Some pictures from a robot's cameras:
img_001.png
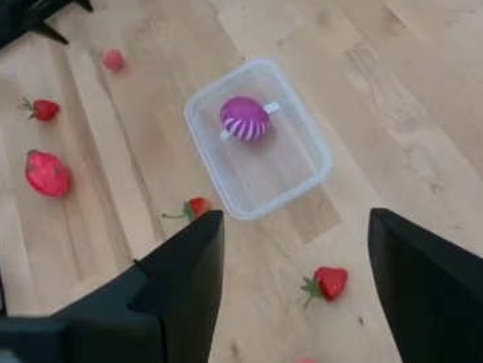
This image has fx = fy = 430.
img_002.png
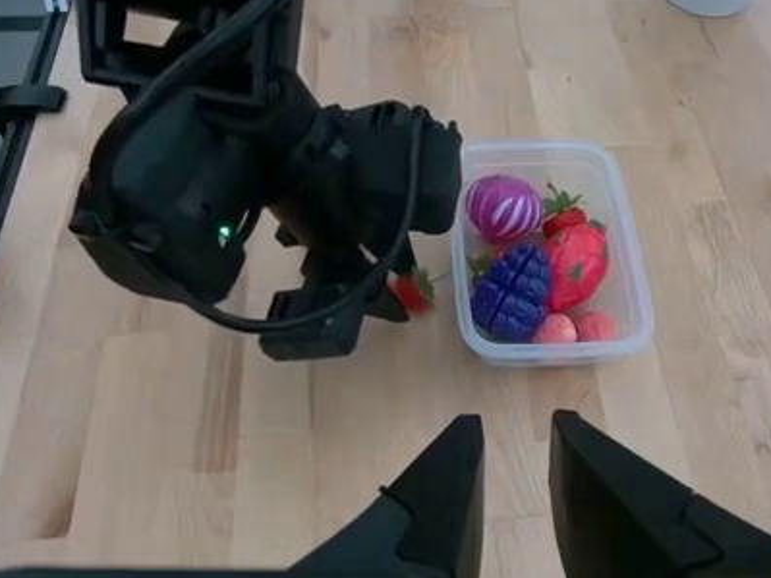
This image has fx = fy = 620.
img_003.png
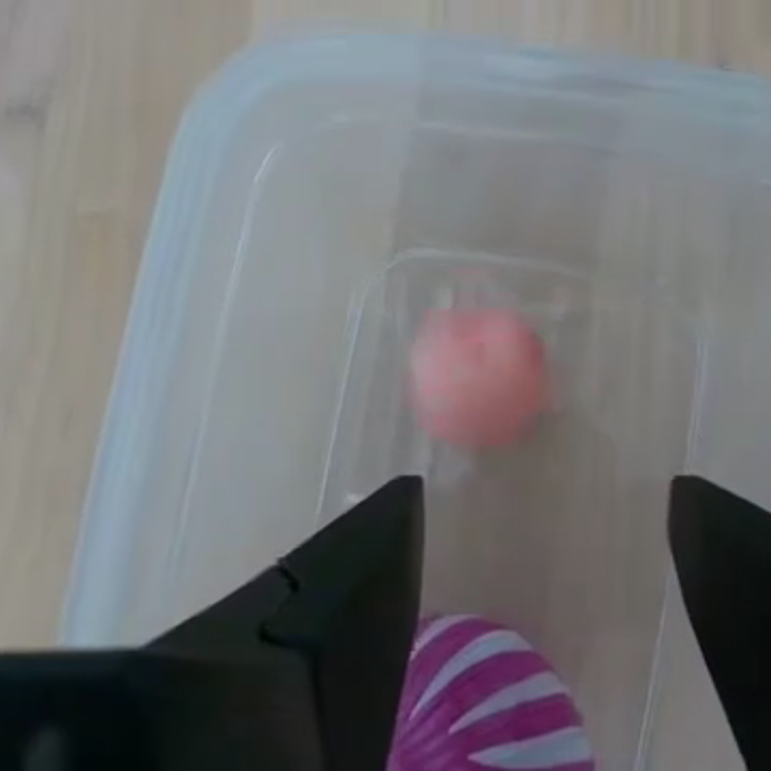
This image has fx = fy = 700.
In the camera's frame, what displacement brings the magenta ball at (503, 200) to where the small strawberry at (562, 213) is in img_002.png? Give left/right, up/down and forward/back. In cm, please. 4.5 centimeters to the right, 0.5 centimeters down, 2.1 centimeters forward
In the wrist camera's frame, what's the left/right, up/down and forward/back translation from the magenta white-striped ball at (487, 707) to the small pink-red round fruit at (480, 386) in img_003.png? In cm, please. 0.1 centimeters to the left, 5.1 centimeters up, 2.9 centimeters forward
